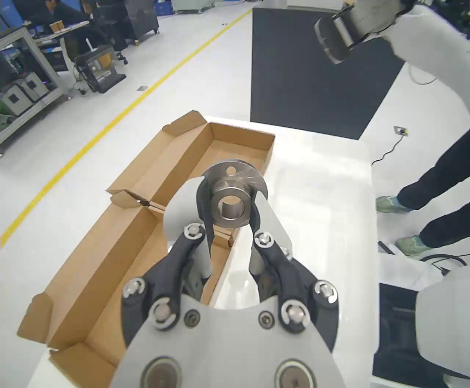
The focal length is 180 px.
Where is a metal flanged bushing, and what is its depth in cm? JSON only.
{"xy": [234, 181], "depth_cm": 12.7}
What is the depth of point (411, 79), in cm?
209.7
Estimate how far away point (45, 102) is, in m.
2.08
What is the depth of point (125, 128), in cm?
180.6
